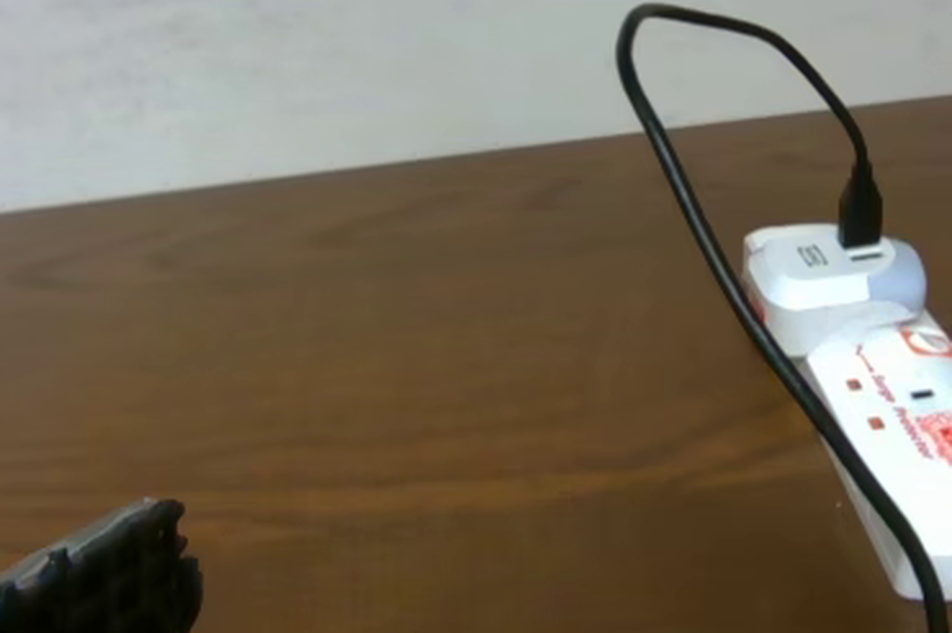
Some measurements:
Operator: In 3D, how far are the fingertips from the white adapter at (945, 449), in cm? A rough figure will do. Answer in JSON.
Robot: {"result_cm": 23}
